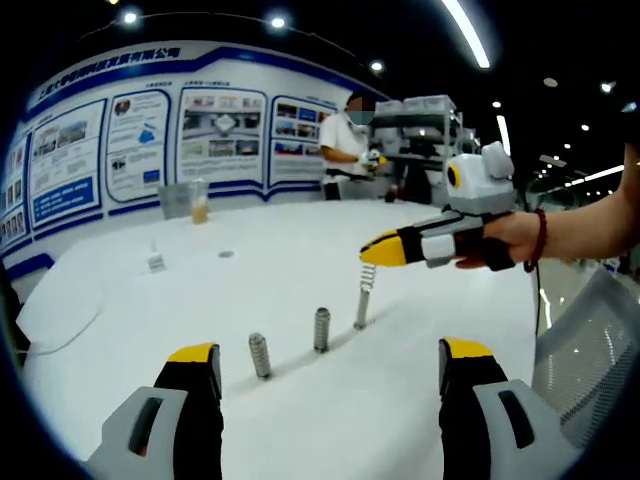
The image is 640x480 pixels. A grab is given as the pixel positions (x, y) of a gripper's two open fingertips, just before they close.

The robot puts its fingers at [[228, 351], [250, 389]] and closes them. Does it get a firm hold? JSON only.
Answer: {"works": false, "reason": "misses"}

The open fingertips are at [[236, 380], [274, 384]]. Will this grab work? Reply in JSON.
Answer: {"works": false, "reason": "misses"}

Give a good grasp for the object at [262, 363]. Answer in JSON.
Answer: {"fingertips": [[240, 344], [283, 376]]}

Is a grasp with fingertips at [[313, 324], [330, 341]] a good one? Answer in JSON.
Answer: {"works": true}

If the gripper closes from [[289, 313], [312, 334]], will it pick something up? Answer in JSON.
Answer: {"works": false, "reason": "finger_hits_object"}

